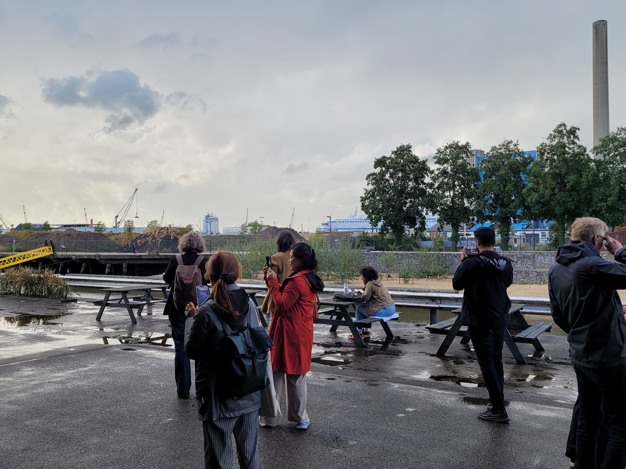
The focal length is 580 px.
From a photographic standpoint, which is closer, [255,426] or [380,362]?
[255,426]

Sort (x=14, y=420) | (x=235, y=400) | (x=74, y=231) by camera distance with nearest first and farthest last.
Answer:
1. (x=235, y=400)
2. (x=14, y=420)
3. (x=74, y=231)

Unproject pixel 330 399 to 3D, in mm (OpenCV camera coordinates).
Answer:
(191, 1749, 6234)

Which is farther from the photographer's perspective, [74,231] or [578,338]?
[74,231]

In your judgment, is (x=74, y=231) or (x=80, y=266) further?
(x=74, y=231)

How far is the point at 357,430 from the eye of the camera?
5.20m

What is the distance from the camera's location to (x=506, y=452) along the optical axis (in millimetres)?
4639

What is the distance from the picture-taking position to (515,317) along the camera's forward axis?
9.34 meters

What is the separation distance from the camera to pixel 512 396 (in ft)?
20.6

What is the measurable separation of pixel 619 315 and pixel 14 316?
1272 centimetres

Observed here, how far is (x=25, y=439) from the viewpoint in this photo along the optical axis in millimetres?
5021

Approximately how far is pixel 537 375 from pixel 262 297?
8121 mm

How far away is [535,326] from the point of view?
331 inches

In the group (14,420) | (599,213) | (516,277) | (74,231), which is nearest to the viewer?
(14,420)

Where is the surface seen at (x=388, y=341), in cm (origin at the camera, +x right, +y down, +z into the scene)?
(124, 176, 961)

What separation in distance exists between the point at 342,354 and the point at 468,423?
3504 millimetres

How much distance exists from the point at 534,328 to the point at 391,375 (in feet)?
7.63

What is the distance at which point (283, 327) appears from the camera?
202 inches

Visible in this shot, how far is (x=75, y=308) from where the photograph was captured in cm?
1436

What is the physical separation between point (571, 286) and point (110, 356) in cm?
676

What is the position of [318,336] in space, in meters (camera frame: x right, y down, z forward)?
(0.09, 1.82, 10.38)

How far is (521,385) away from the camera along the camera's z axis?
22.2 feet

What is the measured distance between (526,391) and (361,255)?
58.6 feet
